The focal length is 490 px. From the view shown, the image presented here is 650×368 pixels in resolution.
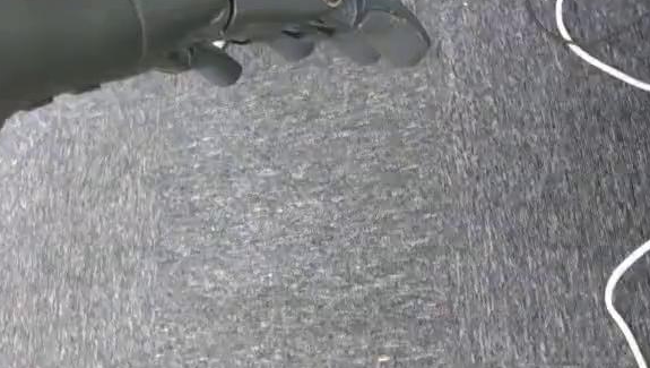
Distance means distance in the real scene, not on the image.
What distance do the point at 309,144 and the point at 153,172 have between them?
0.908 ft

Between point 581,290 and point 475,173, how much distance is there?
0.17 meters

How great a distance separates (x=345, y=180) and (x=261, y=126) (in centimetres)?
16.7

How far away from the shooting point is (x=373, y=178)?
0.64 metres

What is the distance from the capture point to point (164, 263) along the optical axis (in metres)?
0.72

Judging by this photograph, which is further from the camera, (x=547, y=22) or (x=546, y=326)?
(x=547, y=22)

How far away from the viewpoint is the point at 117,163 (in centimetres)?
82.4

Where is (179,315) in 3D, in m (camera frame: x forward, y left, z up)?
(0.688, 0.212, -0.190)

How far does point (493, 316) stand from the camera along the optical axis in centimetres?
53.4

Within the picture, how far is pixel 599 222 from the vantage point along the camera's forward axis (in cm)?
52.5

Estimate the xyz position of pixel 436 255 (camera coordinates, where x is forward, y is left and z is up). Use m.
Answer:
(0.579, -0.133, -0.086)

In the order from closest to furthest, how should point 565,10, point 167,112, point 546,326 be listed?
point 546,326, point 565,10, point 167,112

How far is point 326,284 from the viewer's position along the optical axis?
61.9 centimetres

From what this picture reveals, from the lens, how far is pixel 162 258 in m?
0.73

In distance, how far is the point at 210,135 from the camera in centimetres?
76.6

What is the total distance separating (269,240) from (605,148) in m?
0.43

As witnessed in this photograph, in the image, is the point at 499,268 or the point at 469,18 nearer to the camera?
the point at 499,268

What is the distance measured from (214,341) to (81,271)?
289mm

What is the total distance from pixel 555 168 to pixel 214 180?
46.8 cm

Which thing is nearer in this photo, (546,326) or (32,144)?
(546,326)

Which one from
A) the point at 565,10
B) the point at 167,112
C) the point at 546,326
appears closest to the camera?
the point at 546,326

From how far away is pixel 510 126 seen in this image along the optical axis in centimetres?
59.6

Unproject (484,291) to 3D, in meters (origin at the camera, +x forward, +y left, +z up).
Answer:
(0.546, -0.180, -0.122)
